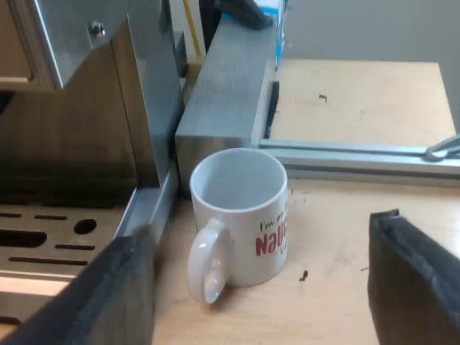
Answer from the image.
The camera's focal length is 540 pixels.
Question: If I tell someone to run a cable straight from the camera to one object, which needs less cable, the black clamp or the white mug?
A. the black clamp
B. the white mug
Answer: B

Question: With view-space z negative in front of the camera, would the black clamp or the white mug have a z of greater magnitude? Select the white mug or the black clamp.
A. the black clamp
B. the white mug
Answer: A

Question: Taking image rows numbered from the bottom, is the row of the white mug minus the row of the black clamp negative or positive?
A. negative
B. positive
Answer: A

